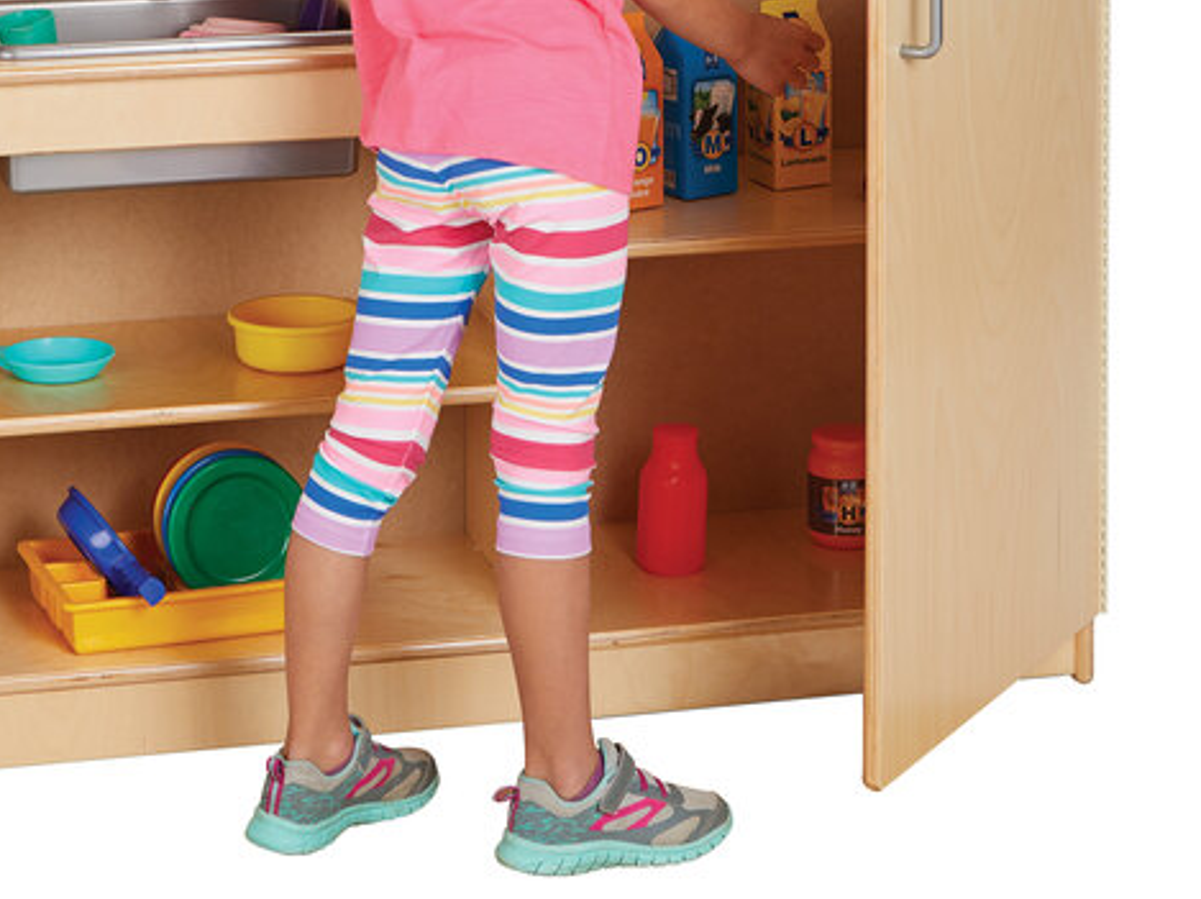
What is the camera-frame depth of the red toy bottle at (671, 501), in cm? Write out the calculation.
Opposite edges: (674, 424), (670, 578)
Physical size parallel to the image plane ≈ 20.4 cm
Size in pixels = √((674 - 670)² + (578 - 424)²) = 154 px
Focal length ≈ 3300 px
Depth = focal length · physical size / size in pixels = 3300 · 20.4 / 154 = 437.1 cm
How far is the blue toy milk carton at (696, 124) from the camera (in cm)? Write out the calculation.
Opposite edges: (673, 33), (685, 200)
Physical size parallel to the image plane ≈ 21.7 cm
Size in pixels = √((685 - 673)² + (200 - 33)²) = 167 px
Depth = focal length · physical size / size in pixels = 3300 · 21.7 / 167 = 428.8 cm
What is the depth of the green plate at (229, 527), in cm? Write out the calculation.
Opposite edges: (157, 522), (292, 522)
Physical size parallel to the image plane ≈ 17.3 cm
Size in pixels = 292 - 157 = 135 px
Depth = focal length · physical size / size in pixels = 3300 · 17.3 / 135 = 422.9 cm
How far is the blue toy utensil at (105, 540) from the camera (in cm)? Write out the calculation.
Opposite edges: (61, 503), (155, 606)
Physical size parallel to the image plane ≈ 17.4 cm
Size in pixels = √((155 - 61)² + (606 - 503)²) = 139 px
Depth = focal length · physical size / size in pixels = 3300 · 17.4 / 139 = 413.1 cm
